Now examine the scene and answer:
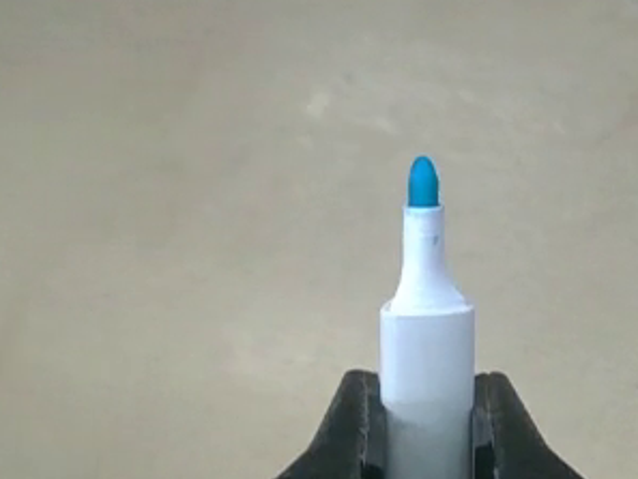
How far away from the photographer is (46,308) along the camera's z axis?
1.258 feet

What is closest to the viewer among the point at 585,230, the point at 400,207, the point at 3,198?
the point at 585,230

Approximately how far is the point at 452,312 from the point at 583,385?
186 millimetres

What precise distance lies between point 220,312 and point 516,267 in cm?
11.2

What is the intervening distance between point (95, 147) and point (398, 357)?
0.965 ft

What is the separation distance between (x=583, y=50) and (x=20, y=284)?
0.780ft

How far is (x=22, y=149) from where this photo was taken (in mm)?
407

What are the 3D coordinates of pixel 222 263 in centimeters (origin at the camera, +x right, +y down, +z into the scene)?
(-3.5, 0.9, 35.5)

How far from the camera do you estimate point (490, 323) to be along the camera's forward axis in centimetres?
30.7

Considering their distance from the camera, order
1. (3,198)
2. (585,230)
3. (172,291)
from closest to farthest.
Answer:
(585,230) < (172,291) < (3,198)

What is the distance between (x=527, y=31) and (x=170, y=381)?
18.1 centimetres

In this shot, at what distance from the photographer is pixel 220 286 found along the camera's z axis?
1.157 ft

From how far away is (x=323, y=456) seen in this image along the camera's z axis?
10.8 cm

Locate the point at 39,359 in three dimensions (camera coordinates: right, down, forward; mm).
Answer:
(-107, 47, 379)

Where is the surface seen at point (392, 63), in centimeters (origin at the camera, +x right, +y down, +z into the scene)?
(2.8, -6.5, 34.5)

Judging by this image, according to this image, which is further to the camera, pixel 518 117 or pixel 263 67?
pixel 263 67

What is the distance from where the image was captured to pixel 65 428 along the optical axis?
367 mm

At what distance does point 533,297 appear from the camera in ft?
0.993

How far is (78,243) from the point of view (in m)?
0.384

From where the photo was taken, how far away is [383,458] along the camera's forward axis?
11.4 cm

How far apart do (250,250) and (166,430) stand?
0.237ft

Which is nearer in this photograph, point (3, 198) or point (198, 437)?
point (198, 437)

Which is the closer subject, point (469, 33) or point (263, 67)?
point (469, 33)
